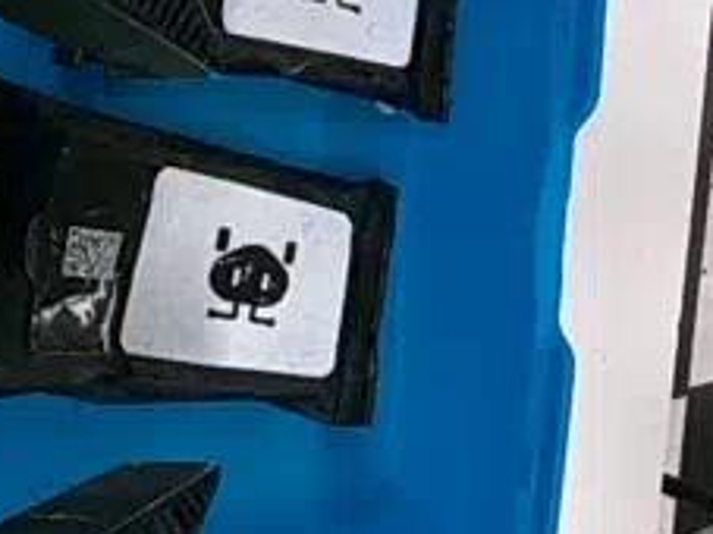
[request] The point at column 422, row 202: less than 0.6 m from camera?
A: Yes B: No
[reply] A
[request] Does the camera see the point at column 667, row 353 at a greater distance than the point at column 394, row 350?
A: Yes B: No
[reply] A
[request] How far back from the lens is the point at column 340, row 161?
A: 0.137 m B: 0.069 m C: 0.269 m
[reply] C
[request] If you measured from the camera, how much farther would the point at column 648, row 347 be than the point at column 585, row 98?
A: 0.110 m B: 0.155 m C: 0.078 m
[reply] B
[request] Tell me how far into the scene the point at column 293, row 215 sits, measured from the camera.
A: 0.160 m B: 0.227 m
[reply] B
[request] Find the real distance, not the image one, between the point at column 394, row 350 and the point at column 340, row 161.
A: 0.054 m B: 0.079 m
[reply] B
